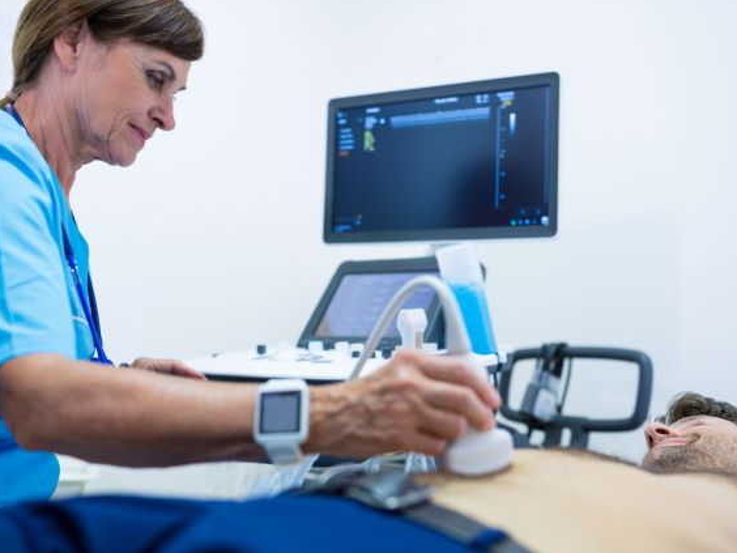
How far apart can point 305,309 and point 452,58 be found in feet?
3.23

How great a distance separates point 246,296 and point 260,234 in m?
0.21

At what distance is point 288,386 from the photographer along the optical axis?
0.75 metres

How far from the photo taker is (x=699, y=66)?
1.97m

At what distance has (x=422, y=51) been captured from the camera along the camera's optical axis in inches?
96.5

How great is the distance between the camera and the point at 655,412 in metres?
1.98

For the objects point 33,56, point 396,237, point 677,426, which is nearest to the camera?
point 33,56

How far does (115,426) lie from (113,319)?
54.8 inches

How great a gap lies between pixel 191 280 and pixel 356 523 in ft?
5.75

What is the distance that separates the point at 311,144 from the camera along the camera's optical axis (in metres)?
2.51

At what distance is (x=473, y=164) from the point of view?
1.81 meters

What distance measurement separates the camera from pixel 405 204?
6.19ft

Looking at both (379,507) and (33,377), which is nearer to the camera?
(379,507)

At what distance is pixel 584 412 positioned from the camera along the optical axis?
2.07 m

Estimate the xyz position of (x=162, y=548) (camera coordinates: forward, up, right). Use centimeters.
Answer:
(51, -20, -15)

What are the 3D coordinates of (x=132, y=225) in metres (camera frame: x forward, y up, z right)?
(2.10, 0.15, -0.70)

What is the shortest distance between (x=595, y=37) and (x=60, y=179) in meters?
1.59

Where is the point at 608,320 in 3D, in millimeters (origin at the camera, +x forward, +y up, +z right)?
(2043, -128, 692)

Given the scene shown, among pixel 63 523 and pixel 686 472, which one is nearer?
pixel 63 523

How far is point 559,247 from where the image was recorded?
213cm

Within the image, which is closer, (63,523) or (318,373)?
(63,523)

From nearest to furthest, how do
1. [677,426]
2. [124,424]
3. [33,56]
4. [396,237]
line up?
[124,424], [33,56], [677,426], [396,237]

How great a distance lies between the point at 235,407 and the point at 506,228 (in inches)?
44.4
